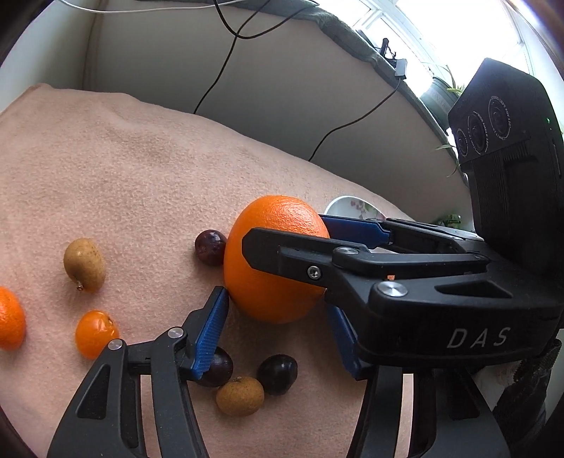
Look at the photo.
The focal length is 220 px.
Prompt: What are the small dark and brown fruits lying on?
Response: A pinkish-beige cloth

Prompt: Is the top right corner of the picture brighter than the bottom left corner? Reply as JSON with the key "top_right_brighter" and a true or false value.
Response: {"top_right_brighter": true}

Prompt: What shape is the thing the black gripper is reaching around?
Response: Round, like a ball

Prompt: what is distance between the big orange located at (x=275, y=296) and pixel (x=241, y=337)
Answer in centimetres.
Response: 4.7cm.

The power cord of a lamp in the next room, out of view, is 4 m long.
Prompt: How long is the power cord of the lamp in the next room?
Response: 4 m

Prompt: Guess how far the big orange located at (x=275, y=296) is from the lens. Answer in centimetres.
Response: 10.4cm.

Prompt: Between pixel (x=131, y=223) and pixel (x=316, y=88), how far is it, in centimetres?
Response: 34.1cm.

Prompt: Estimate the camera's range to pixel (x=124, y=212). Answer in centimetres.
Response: 12.0cm.

